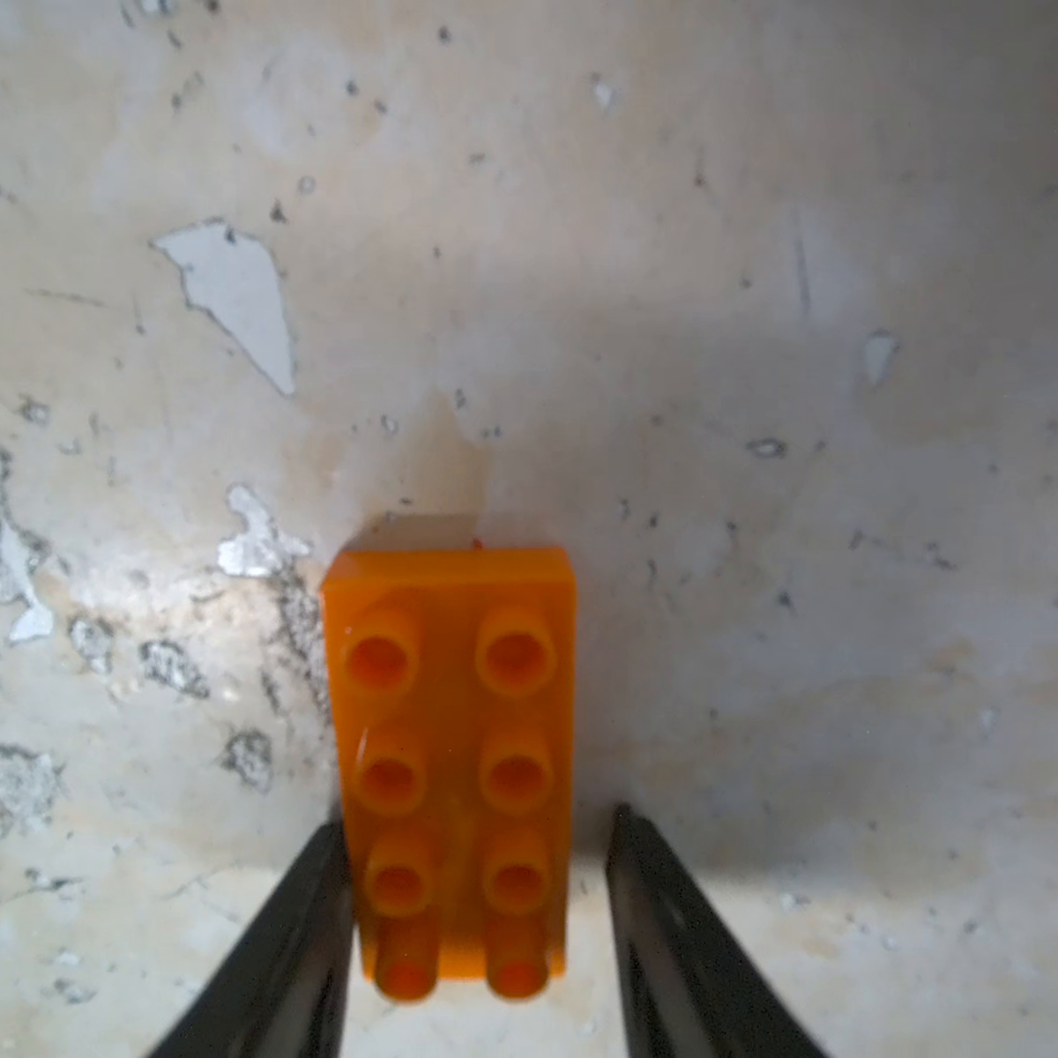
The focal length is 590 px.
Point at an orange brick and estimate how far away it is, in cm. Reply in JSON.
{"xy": [448, 629], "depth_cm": 7.2}
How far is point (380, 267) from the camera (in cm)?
6.8
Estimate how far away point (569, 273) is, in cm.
6.8
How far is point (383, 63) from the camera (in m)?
0.062
